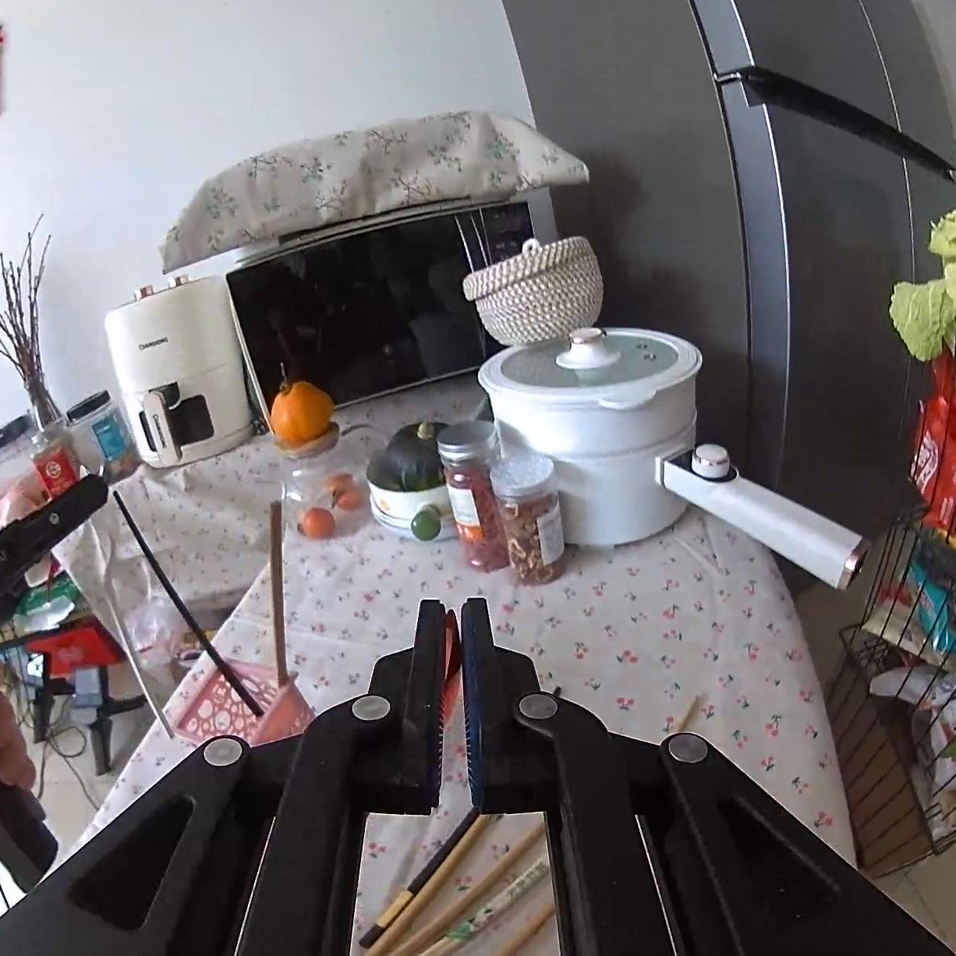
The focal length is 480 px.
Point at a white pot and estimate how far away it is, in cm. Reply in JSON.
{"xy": [601, 401], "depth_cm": 38.1}
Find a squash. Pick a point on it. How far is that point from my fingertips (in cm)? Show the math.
Where the fingertips would meet: pixel (460, 623), depth: about 12.9 cm
Squash: pixel (302, 408), depth: about 54.8 cm
Forward = object depth - fingertip depth = 54.8 - 12.9 = 41.9 cm
Right of the fingertips: about -18.4 cm
Down from the fingertips: about -13.5 cm
Total distance = sqrt(forward^2 + right^2 + down^2) = sqrt(41.9^2 + (-18.4)^2 + (-13.5)^2) = 47.7 cm
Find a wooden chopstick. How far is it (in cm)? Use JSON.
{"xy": [458, 851], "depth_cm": 24.8}
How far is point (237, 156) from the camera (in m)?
0.708
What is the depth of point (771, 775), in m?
0.233
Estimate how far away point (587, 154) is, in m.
0.678
